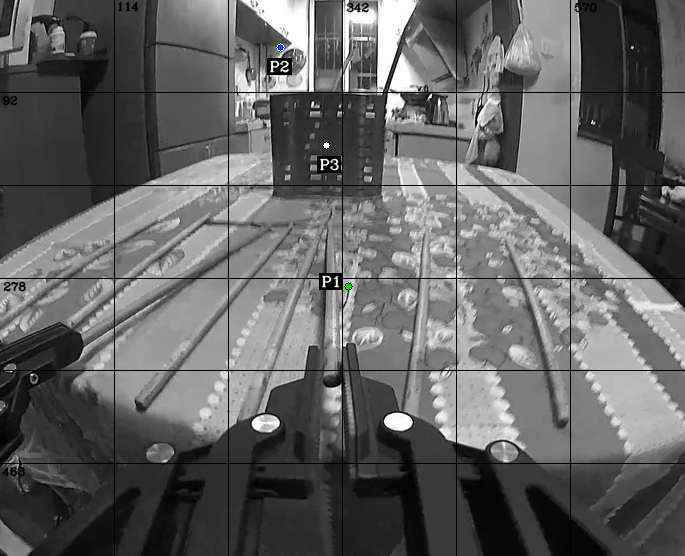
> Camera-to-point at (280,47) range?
298.5 centimeters
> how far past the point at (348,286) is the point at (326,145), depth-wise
16.3 centimeters
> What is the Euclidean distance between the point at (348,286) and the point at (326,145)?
23.7 centimeters
